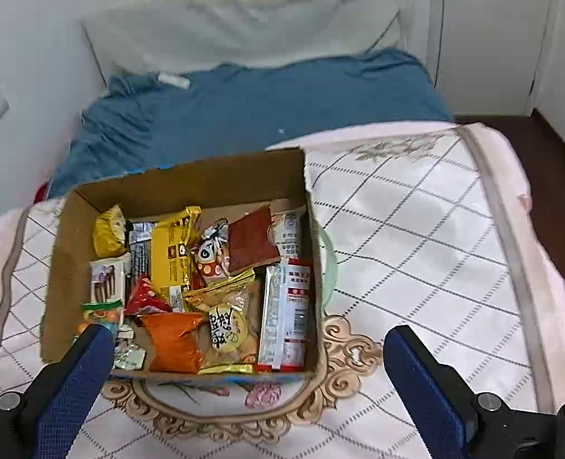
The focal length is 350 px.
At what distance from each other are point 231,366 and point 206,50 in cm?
146.9

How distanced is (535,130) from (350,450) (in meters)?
2.292

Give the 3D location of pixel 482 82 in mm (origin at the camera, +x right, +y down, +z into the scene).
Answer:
(1211, -858, 1669)

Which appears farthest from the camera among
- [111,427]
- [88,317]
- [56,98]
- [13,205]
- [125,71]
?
[125,71]

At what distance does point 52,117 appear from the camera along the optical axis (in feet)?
3.615

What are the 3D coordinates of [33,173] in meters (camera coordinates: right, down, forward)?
(-0.888, -0.205, 0.999)

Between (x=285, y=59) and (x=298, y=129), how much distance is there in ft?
1.791

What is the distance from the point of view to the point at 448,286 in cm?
39.5

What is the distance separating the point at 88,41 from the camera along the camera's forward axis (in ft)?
4.320

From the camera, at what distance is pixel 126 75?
1.454m

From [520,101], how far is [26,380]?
2.602m

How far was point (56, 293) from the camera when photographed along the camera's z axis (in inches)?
14.68

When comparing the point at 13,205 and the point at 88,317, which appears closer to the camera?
the point at 88,317

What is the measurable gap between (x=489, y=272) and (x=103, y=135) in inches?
52.55

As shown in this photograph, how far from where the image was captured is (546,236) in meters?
1.279

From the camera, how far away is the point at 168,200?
0.472m

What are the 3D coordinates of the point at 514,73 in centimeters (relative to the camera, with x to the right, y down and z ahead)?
(144.5, -93.6, 159.7)

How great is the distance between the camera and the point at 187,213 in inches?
18.31

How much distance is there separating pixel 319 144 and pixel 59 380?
563mm

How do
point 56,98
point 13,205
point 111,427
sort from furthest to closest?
point 56,98, point 13,205, point 111,427

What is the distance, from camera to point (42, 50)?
99.3cm

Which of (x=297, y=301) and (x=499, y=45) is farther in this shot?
(x=499, y=45)
